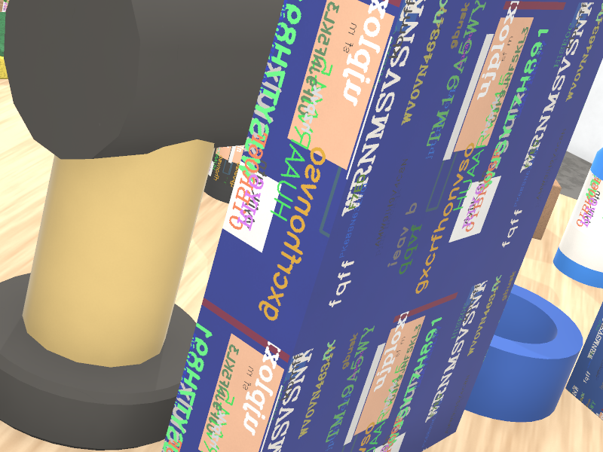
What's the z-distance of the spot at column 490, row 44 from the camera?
47 centimetres.
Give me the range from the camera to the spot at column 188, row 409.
50 centimetres.
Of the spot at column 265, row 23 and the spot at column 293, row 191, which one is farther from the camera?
The spot at column 265, row 23.
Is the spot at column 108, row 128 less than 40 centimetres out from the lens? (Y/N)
N.
